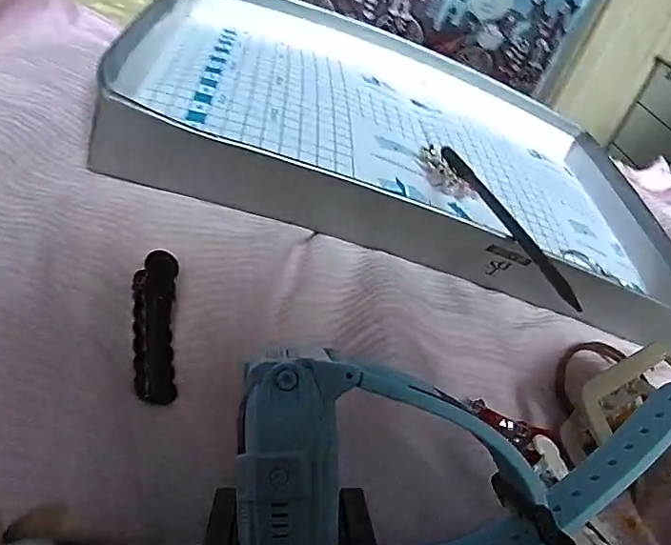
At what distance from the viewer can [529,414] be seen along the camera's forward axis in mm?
210

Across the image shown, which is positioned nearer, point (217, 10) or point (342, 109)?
point (342, 109)

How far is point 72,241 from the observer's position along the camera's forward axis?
0.179 m

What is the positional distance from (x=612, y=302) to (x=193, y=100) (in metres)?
0.234

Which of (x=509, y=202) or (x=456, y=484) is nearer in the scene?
(x=456, y=484)

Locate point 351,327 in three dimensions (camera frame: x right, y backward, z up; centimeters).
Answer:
(0.6, -20.5, -1.9)

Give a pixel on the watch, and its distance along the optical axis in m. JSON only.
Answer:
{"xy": [293, 448], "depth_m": 0.101}

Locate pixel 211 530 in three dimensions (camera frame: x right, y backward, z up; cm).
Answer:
(-2.2, -9.4, -4.5)

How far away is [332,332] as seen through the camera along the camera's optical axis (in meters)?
0.199

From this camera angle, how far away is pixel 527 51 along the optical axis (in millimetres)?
1143

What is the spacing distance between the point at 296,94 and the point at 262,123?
2.07 inches

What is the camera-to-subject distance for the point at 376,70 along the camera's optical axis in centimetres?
43.5

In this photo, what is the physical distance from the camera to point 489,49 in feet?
3.646

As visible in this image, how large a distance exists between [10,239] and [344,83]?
0.896 feet

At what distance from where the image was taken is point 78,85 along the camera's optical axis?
0.254m

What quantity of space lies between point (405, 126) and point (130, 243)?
0.232 m

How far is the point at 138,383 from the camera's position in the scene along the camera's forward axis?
0.149 m
